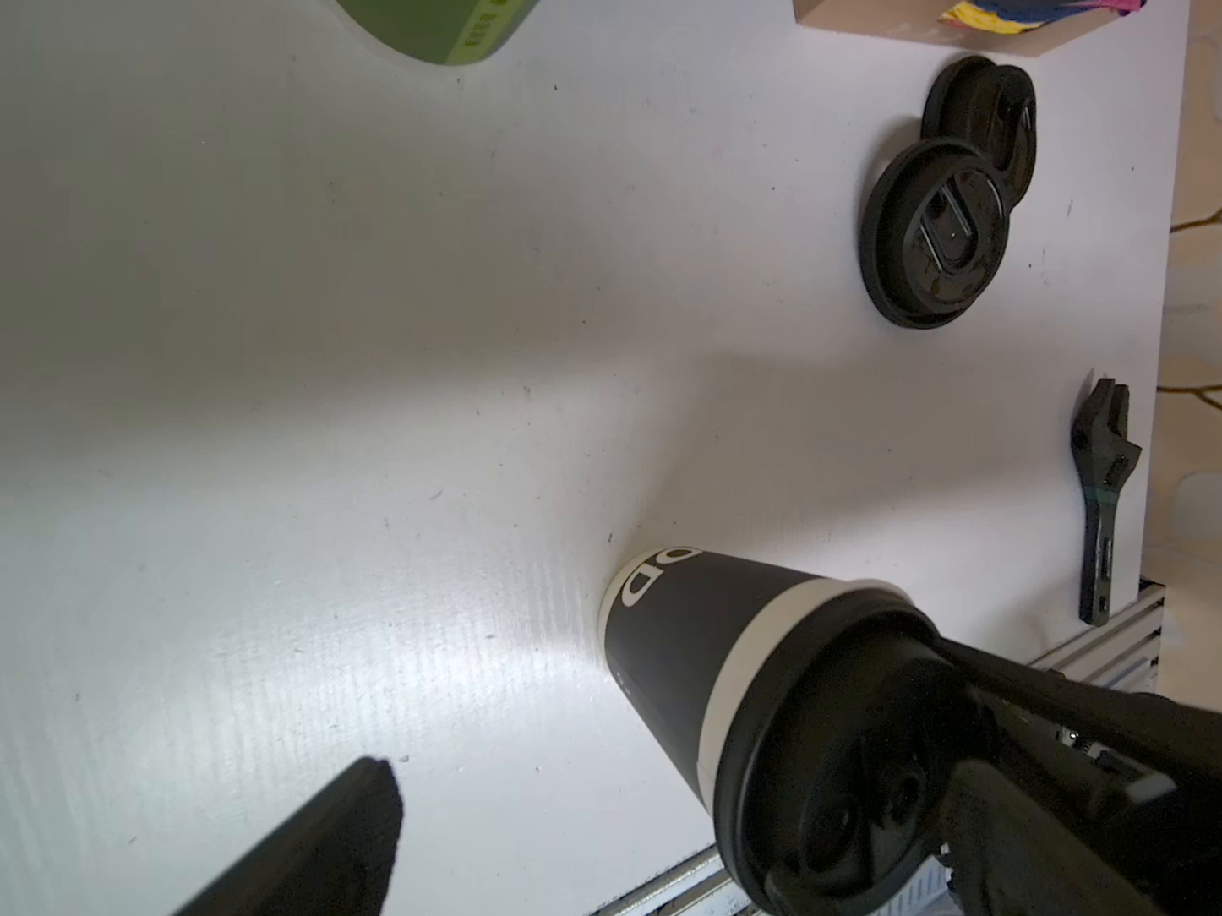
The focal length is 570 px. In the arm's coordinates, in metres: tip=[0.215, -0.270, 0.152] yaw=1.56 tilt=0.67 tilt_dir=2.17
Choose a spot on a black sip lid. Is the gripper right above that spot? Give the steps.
Black sip lid: pixel (814, 812)
Where the gripper would land: (462, 587)
Offset right in the image ~ 0.052 m
Offset up in the image ~ -0.030 m
Image right, in the arm's axes = (cos(yaw), sin(yaw)) = (cos(1.56), sin(1.56)) = (0.011, 1.000)
Image up, in the arm's axes = (-sin(yaw), cos(yaw)) = (-1.000, 0.011)
Move = offset right * image right + offset up * image up = 0.052 * (0.011, 1.000) + (-0.030) * (-1.000, 0.011) = (0.031, 0.052) m
Goal = tip + move = (0.215, -0.270) + (0.031, 0.052) = (0.246, -0.218) m
Length of the move = sqrt(0.031**2 + 0.052**2) = 0.061 m
Lined up (within 0.02 m)? 0.061 >= 0.02, so no
